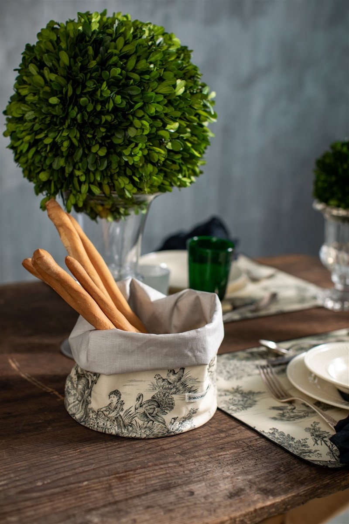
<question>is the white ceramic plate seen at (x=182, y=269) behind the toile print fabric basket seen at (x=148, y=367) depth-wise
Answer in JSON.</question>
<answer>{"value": true}</answer>
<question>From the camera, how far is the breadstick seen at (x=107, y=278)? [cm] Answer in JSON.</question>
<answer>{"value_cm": 102.1}</answer>
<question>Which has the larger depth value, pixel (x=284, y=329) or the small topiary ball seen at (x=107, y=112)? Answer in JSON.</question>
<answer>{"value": "pixel (x=284, y=329)"}</answer>
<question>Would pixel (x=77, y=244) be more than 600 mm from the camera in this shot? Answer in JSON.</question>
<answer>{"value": true}</answer>
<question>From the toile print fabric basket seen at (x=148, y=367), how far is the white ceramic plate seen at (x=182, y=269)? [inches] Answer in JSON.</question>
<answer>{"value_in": 22.1}</answer>
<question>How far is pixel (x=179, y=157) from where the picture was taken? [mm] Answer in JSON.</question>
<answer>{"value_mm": 1109}</answer>
